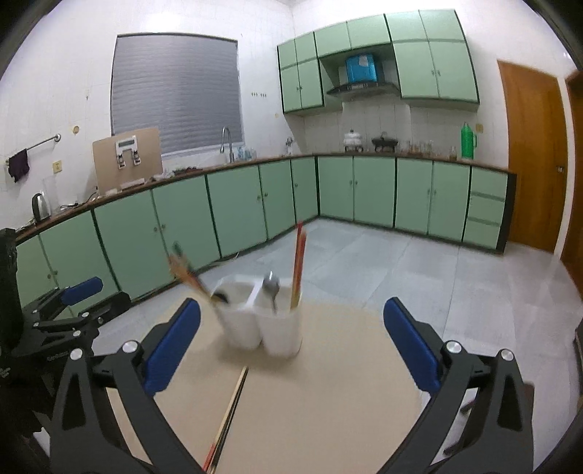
depth of the surface at x=454, y=246: 5.6 feet
z offset the surface at x=173, y=209 from the surface at x=186, y=374: 3.5 feet
Euclidean distance the surface at x=460, y=121 to the surface at x=454, y=246: 4.3 feet
est. distance the surface at x=277, y=408 to the surface at x=186, y=374: 0.6 feet
distance the surface at x=173, y=209 to the surface at x=220, y=351: 4.3 feet
distance from camera to the surface at x=258, y=72: 7.1 feet
the surface at x=220, y=351 depth value: 1.3 feet
farther target (the surface at x=277, y=408, the surface at x=460, y=121): the surface at x=460, y=121
